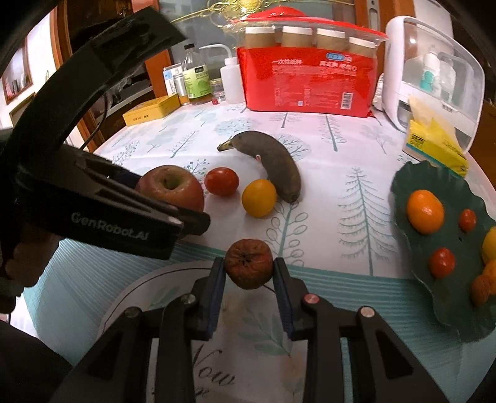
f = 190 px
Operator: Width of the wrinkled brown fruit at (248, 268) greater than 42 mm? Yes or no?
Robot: No
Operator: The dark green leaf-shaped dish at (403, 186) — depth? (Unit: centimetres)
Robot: 15.4
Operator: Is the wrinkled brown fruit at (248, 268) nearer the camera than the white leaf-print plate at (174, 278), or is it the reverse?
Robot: wrinkled brown fruit
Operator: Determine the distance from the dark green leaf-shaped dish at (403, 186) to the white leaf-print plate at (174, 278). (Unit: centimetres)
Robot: 24.7
